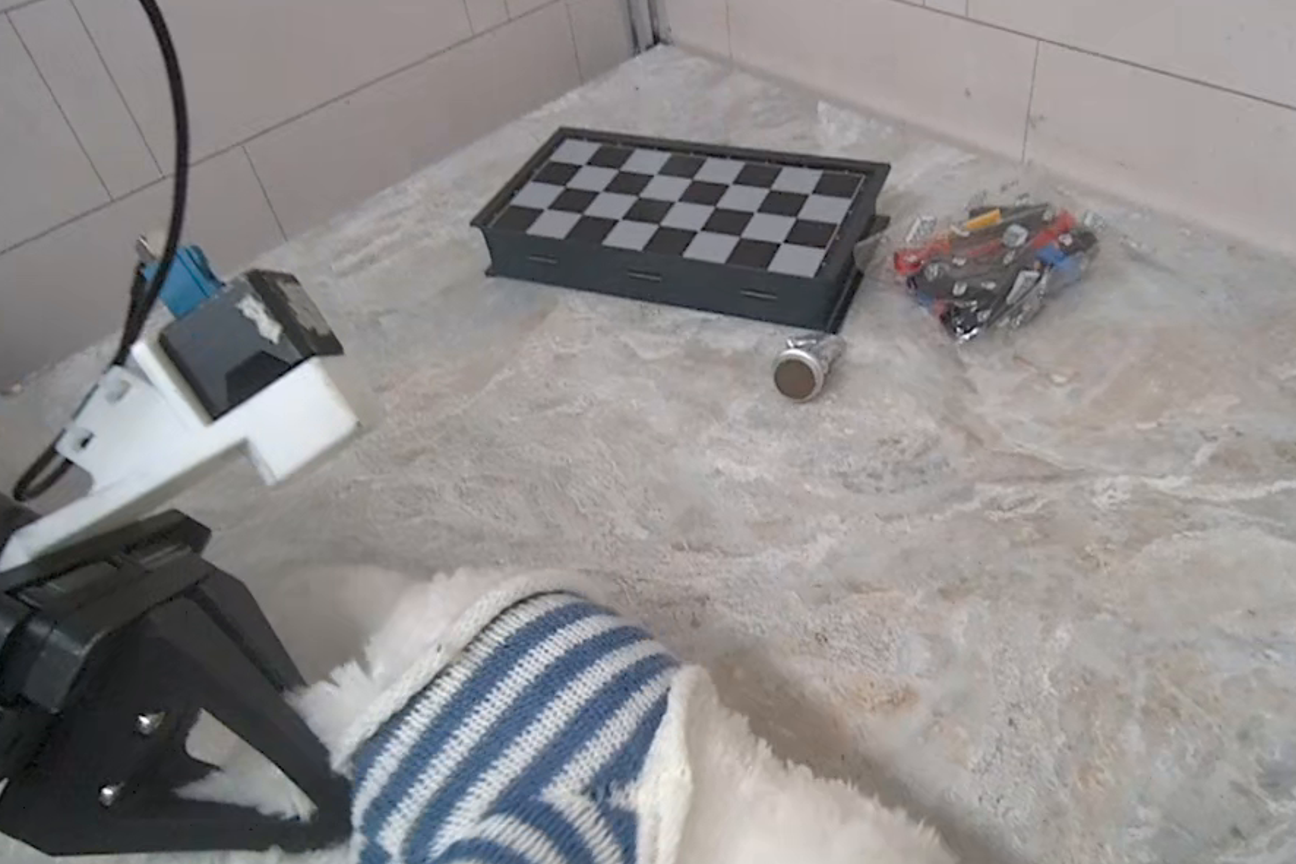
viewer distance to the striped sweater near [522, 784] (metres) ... 0.249
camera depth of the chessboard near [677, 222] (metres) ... 0.622
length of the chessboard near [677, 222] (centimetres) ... 24.6
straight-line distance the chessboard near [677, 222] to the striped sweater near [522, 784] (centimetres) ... 43.5
